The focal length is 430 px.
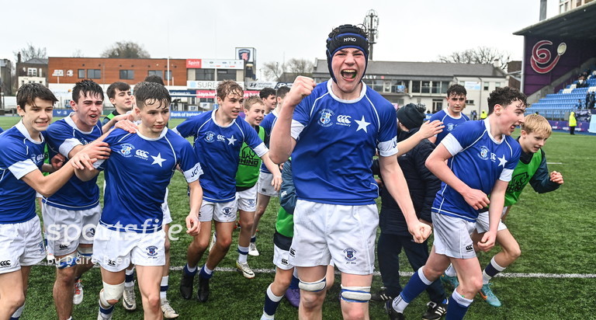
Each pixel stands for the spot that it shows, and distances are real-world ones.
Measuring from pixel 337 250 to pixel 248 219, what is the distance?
256 centimetres

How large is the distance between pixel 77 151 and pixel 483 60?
79979mm

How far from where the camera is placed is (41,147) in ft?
11.4

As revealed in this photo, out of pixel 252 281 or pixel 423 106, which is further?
pixel 252 281

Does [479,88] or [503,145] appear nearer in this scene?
[503,145]

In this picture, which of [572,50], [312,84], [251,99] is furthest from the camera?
[572,50]

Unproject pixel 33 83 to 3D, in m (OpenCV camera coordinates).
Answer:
(-2.08, -0.60, 3.36)

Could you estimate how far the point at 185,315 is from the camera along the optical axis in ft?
13.5

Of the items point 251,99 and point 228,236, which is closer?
point 228,236

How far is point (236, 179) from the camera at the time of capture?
5.21 meters

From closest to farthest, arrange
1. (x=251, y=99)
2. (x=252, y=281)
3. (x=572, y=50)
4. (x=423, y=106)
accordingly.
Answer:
(x=423, y=106) → (x=252, y=281) → (x=251, y=99) → (x=572, y=50)

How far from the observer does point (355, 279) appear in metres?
2.79

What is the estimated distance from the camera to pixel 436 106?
62531 millimetres

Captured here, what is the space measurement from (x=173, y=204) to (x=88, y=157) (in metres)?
5.78

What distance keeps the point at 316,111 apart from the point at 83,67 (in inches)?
2829

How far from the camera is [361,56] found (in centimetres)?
277

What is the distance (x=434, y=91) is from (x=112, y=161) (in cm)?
6467

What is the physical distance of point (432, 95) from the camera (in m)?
62.7

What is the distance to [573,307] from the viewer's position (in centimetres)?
429

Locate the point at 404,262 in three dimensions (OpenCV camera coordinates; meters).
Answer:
(1.41, 1.36, 5.61)

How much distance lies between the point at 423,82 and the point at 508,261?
62632 mm

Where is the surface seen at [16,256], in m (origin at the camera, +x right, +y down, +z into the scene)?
(-2.13, 0.73, 3.22)

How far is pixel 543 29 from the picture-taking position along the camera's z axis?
40.8 meters
